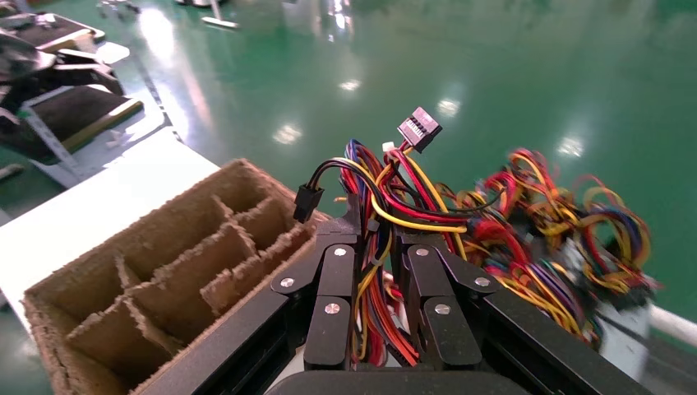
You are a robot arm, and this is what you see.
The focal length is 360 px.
> I'd like the distance from the camera to the point at column 244, row 289. I need it in cm. Reply in plain English.
It's 58.9 cm away.
> Check: the point at column 86, row 188 nearer than 49 cm to camera?
nope
> how far away is the point at column 666, row 152 from the point at column 649, row 349
I need it in cm. Reply in plain English.
Roughly 210.8 cm.
> depth of the point at column 649, row 349
I need it in cm. Reply in plain English.
Its depth is about 51.8 cm.
> Which of the point at column 666, row 152 and the point at column 125, row 276 is at the front, depth-wise? Reply in plain English.
The point at column 125, row 276, I think.
> Roughly how much farther back than the point at column 196, row 159 is the point at column 588, row 118? I need it in cm. Reply in plain English.
The point at column 588, row 118 is 114.8 cm farther back.
